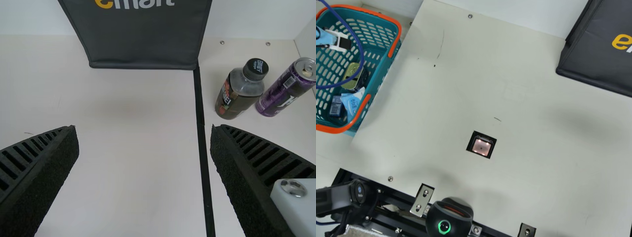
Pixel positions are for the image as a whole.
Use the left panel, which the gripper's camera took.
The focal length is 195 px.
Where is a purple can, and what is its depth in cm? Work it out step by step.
Position in the image: (289, 88)
Endpoints: (280, 76), (296, 98)
Apparent size = √((296 − 280)² + (98 − 76)²) = 27 px
True size ≈ 5.6 cm
Distance = focal length × true size ÷ apparent size = 195 × 5.6 ÷ 27 = 40.4 cm
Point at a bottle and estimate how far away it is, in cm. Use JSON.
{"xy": [239, 90], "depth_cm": 37.5}
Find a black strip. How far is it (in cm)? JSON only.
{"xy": [201, 119], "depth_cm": 48.3}
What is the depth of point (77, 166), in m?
0.427
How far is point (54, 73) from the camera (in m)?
0.533
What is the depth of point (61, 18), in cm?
54.5
